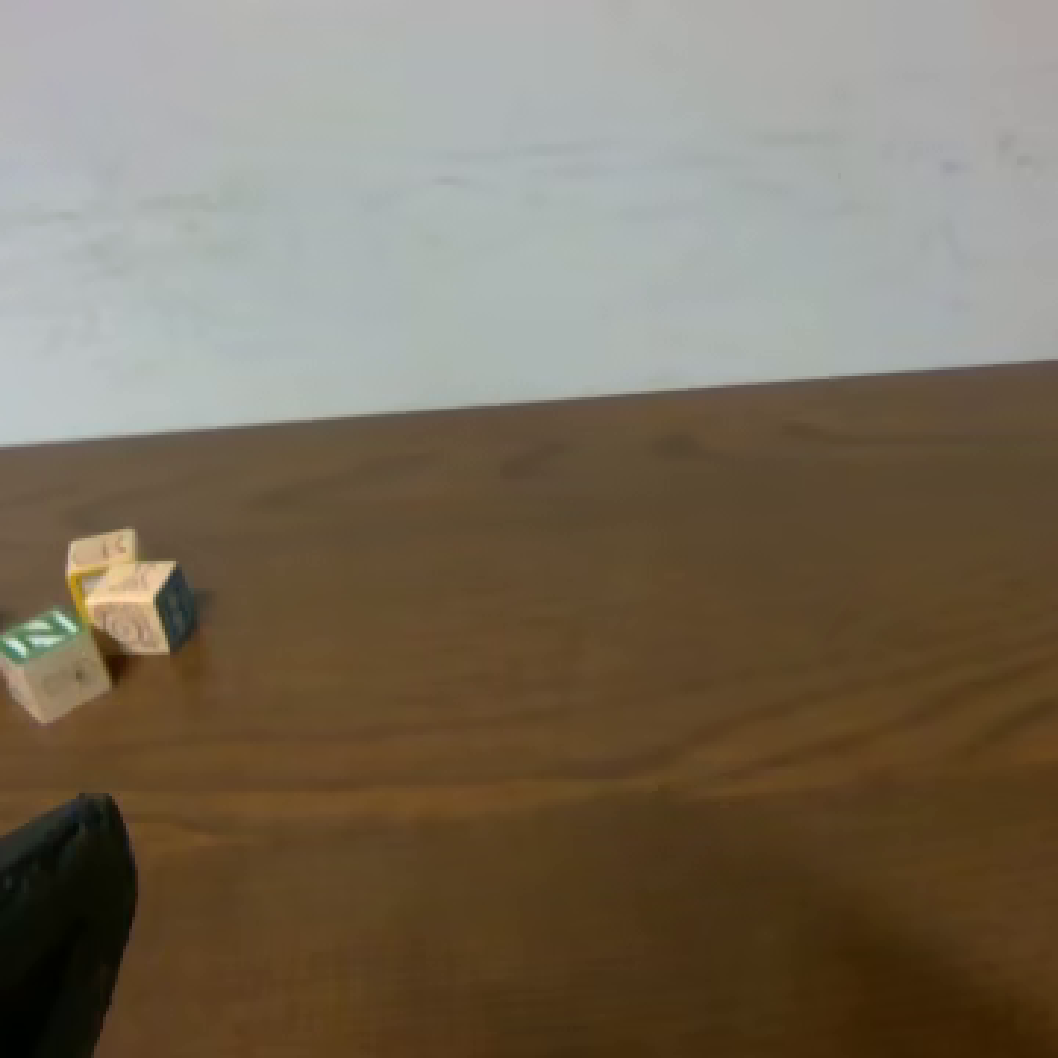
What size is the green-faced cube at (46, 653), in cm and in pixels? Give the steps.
Physical size ≈ 3.8 cm
Edges: (32, 622), (72, 710)
Size in pixels = √((72 - 32)² + (710 - 622)²) = 97 px
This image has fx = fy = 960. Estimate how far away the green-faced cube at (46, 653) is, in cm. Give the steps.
Distance = focal length × physical size / size in pixels = 960 × 3.8 / 97 = 37.6 cm
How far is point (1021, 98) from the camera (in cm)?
54.5
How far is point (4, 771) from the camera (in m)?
0.35
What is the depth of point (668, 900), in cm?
28.7
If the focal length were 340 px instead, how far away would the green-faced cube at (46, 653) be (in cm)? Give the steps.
Distance = focal length × physical size / size in pixels = 340 × 3.8 / 97 = 13.3 cm
